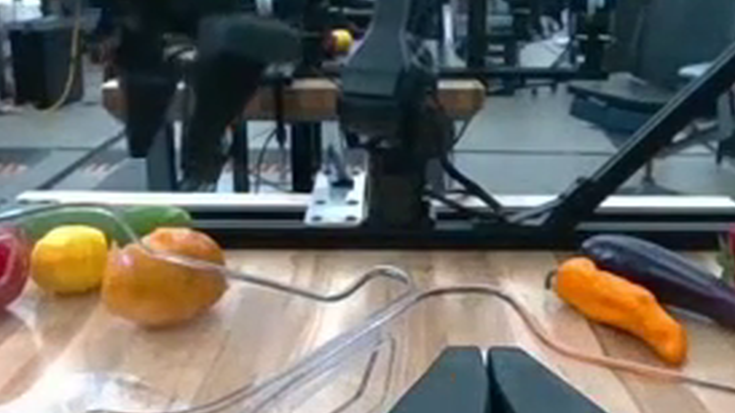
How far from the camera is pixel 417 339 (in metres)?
0.589

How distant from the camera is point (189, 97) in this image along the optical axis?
1.732 ft

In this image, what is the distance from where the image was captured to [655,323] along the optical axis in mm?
560

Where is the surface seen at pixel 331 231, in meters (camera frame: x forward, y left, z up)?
(0.769, 0.031, -0.023)

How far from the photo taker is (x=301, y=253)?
0.760 metres

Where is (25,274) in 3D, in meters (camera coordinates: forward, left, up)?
(0.656, 0.253, -0.052)

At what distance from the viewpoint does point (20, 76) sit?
516.8cm

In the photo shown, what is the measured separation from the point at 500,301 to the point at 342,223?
180 mm

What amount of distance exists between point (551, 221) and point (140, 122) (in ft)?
1.196

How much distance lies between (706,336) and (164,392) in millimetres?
361

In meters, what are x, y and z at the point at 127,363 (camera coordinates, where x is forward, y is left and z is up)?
(0.556, 0.152, -0.100)

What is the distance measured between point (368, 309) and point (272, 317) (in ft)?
0.233

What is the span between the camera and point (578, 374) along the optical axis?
0.537 meters

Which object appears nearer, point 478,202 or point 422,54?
point 422,54

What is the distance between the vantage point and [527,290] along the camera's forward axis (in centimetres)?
67.2

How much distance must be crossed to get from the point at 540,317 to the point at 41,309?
0.361m

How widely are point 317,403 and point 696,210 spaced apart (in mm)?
474

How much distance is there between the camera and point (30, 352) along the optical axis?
573 millimetres

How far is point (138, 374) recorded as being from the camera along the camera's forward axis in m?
0.543
